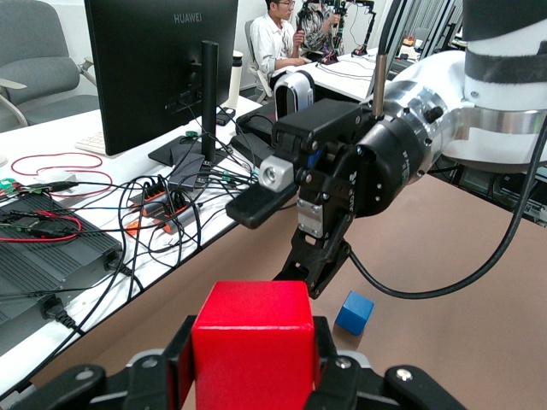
Poking the blue cube at (355,311) so it drifts toward the red block at (253,343): left or right side, as the camera sees it?
Answer: Right.
A horizontal scan of the image sees the blue cube at (355,311) before the red block at (253,343). At which edge, right or left, does the scan finish?
Answer: Left.
Towing the blue cube at (355,311) and the red block at (253,343) away from the lens together, is the blue cube at (355,311) the trailing one?
Answer: No.
Assuming the red block at (253,343) and the blue cube at (355,311) were identical in real size, which would cover more pixels, the red block at (253,343) or the blue cube at (355,311)?
Answer: The red block.
